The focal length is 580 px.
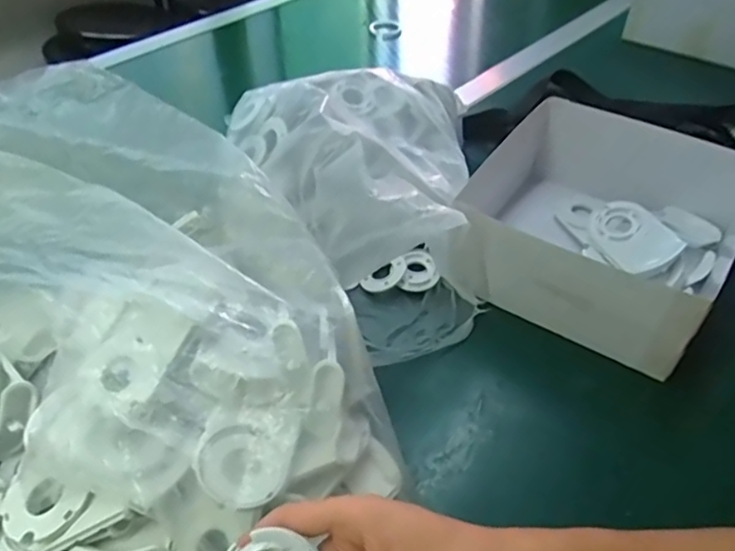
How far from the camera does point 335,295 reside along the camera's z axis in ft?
1.36

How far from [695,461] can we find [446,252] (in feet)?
0.80

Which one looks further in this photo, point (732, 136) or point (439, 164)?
point (732, 136)

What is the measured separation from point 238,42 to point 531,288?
2.08 metres

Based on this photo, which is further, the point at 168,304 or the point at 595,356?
the point at 595,356

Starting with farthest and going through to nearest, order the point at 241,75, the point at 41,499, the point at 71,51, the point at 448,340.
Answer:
the point at 241,75
the point at 71,51
the point at 448,340
the point at 41,499

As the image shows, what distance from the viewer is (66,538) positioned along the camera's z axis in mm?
349

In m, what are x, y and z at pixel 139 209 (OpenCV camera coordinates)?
(-0.174, -0.050, 0.446)

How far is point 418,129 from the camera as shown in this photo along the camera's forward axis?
56.2 cm

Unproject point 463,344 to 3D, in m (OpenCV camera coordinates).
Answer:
(0.078, 0.057, 0.477)

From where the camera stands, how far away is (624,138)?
574 mm

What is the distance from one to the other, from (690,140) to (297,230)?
36.7 cm

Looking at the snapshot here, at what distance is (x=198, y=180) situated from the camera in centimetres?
47.5

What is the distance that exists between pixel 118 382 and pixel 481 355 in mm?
271

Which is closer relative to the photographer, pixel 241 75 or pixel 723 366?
pixel 723 366

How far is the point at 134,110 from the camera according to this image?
0.67m

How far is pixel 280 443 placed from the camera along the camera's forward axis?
34.4cm

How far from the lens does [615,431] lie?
0.43 m

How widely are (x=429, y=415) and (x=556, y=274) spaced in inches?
5.77

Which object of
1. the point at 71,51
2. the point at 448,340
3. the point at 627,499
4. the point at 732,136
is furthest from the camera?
the point at 71,51

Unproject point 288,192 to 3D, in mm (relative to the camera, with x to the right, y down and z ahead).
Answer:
(-68, -71, 502)

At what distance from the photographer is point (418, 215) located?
17.13 inches

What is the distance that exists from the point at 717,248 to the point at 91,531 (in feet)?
1.82
